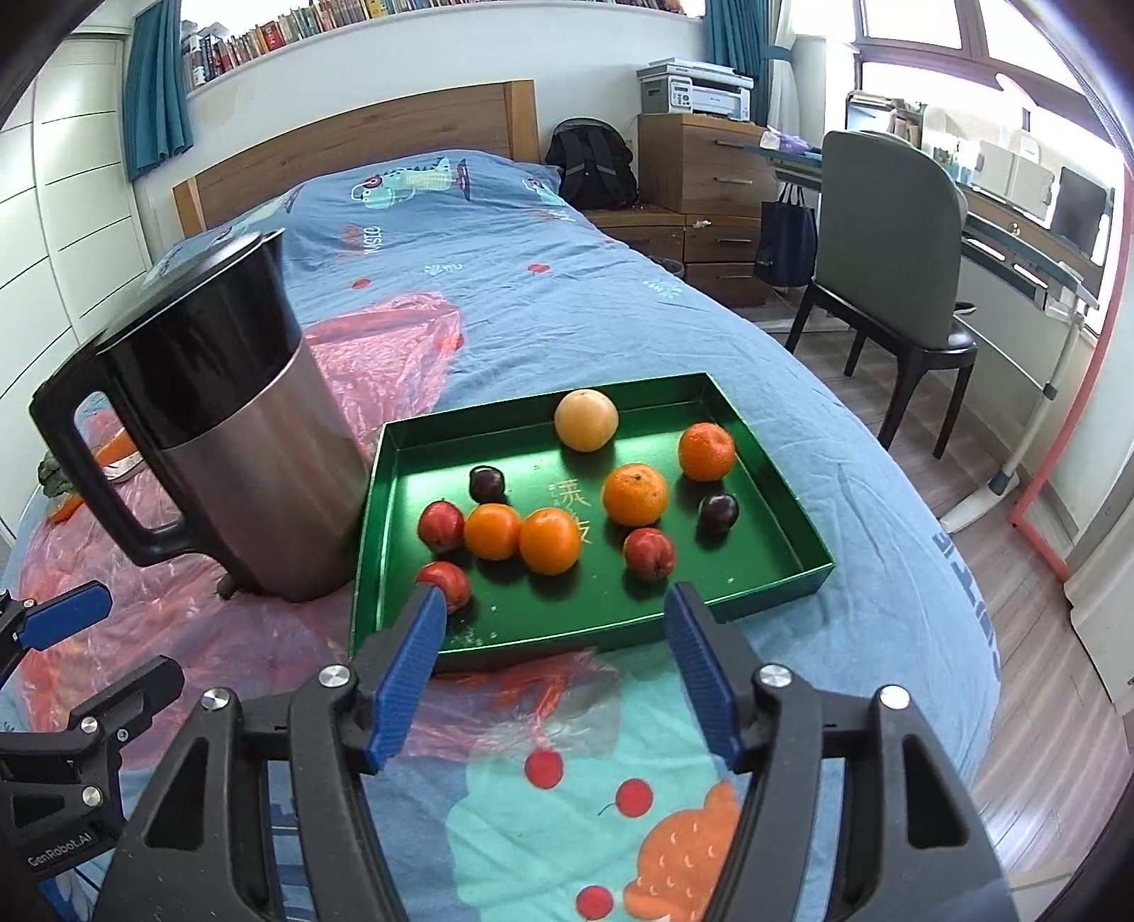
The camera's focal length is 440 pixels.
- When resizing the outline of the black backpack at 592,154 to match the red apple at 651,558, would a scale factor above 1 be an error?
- Yes.
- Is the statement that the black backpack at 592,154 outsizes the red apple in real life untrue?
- No.
